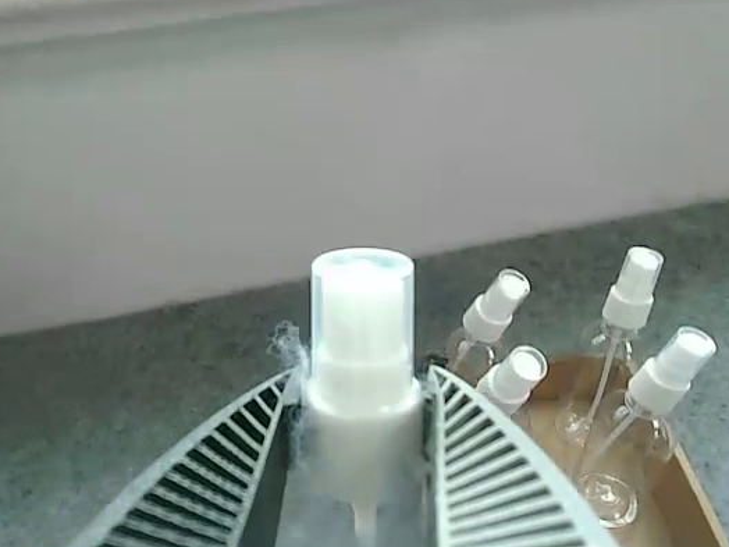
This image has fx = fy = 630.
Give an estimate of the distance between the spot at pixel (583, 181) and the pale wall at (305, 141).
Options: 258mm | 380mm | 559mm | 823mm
258mm
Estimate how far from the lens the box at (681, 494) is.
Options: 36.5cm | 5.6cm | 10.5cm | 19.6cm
36.5cm
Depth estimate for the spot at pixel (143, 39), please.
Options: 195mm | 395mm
395mm
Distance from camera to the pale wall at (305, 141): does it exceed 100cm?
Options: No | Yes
No
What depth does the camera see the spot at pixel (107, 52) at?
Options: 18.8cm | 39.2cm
39.2cm
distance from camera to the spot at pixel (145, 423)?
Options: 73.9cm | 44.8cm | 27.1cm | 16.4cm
44.8cm
